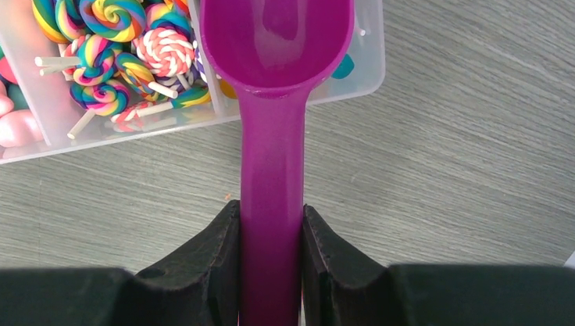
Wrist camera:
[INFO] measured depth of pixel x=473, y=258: 27.0 centimetres.
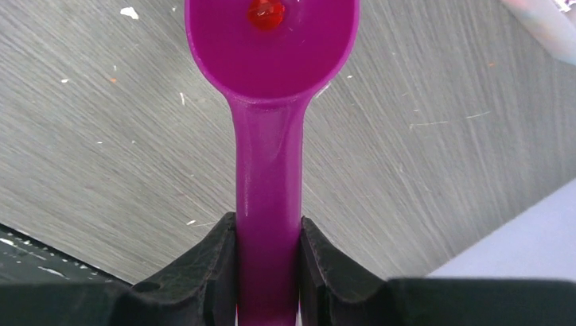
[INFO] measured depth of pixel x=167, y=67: 24.0 centimetres.
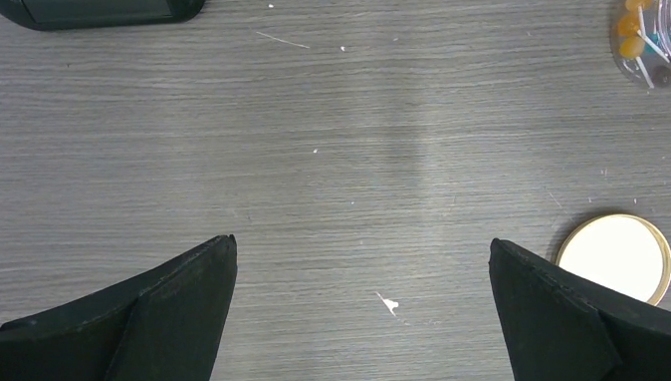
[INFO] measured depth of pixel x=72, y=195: 32.5 centimetres.
